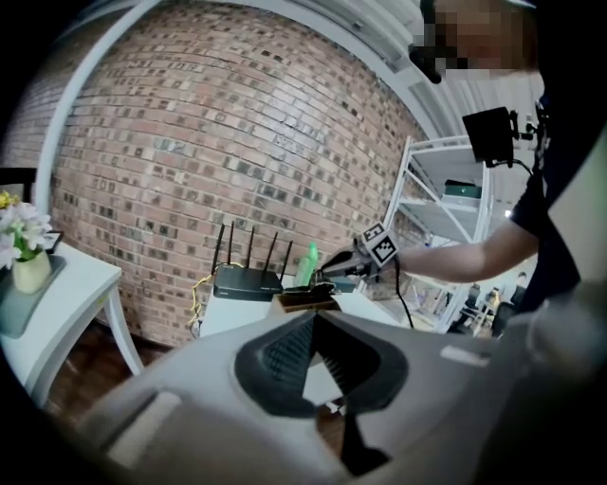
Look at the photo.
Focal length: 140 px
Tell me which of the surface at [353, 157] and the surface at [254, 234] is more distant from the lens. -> the surface at [353, 157]
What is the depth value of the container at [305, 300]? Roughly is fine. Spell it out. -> three hundred eighty-seven millimetres
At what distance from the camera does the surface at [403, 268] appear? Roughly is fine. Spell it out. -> three hundred fifteen millimetres
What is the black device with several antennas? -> It is a Wi-Fi router.
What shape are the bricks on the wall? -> The bricks are rectangular.
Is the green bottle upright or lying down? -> The green bottle is upright.
